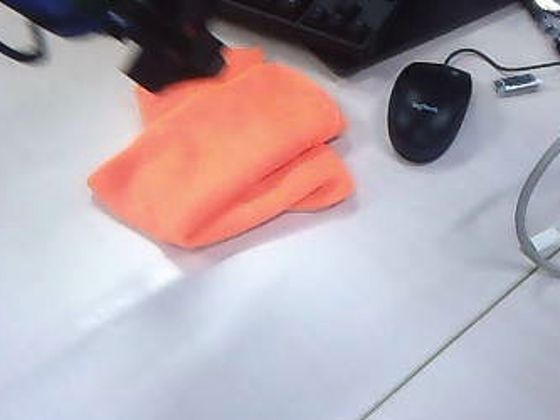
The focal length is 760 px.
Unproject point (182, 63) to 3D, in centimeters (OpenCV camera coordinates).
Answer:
(-4.9, -7.5, 39.5)

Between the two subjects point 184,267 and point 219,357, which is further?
point 184,267

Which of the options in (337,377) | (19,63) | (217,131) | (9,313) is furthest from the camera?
(19,63)

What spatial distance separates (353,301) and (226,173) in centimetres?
13.1

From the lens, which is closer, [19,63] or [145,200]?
[145,200]

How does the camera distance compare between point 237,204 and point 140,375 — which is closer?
point 140,375

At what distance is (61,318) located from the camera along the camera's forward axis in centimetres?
51.3

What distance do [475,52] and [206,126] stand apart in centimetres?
25.5

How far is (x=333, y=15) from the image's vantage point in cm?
63.7

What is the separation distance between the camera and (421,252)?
0.532 m

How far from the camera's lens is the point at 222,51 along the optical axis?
386mm

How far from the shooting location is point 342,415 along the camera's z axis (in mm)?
460

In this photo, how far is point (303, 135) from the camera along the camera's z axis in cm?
57.4

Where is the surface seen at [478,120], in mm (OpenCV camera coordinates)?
(163, -74, 613)

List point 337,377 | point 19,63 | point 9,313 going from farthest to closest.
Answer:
1. point 19,63
2. point 9,313
3. point 337,377

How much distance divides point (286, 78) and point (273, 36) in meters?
0.075

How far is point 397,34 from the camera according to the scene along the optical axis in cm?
66.9

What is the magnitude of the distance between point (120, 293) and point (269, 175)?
0.130m

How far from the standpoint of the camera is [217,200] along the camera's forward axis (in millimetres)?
538

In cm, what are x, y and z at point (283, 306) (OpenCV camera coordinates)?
(0.2, 6.4, 50.9)

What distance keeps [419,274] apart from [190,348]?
0.523 feet

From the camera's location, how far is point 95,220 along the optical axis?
1.841 feet

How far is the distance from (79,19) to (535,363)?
33.4 centimetres
